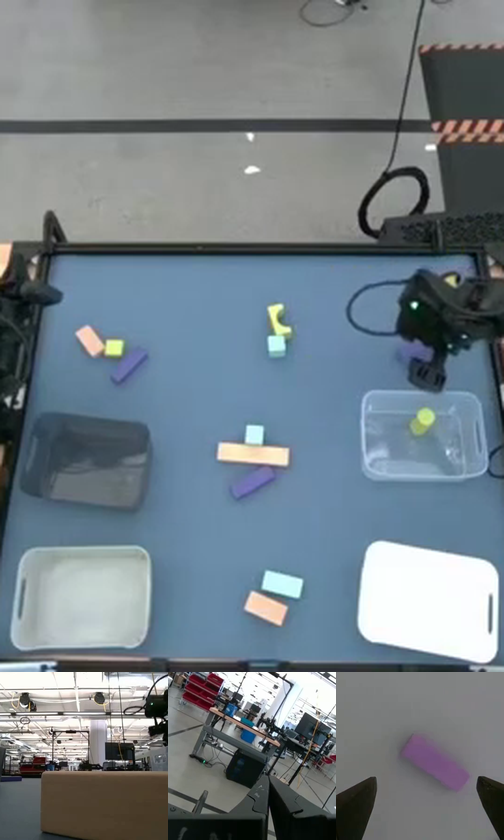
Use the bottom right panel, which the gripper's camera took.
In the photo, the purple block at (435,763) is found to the right of the gripper.
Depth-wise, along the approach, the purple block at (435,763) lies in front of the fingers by 5 cm.
